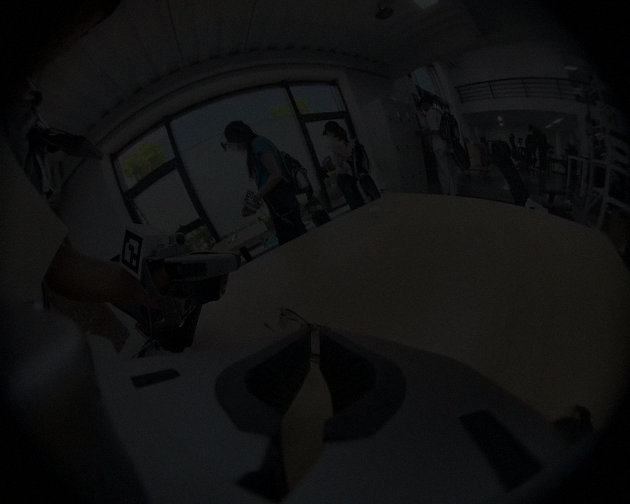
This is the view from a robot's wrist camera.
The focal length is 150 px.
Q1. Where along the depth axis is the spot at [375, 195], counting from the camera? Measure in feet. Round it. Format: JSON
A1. {"result_ft": 6}

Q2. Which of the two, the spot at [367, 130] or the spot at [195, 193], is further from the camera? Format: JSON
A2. {"result": "spot at [367, 130]"}

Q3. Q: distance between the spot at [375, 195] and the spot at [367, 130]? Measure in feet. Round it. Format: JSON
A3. {"result_ft": 4}

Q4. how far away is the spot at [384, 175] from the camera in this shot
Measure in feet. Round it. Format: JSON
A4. {"result_ft": 7}

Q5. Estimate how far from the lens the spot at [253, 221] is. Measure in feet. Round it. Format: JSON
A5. {"result_ft": 7}

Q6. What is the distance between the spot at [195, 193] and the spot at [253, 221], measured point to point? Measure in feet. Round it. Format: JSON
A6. {"result_ft": 3}

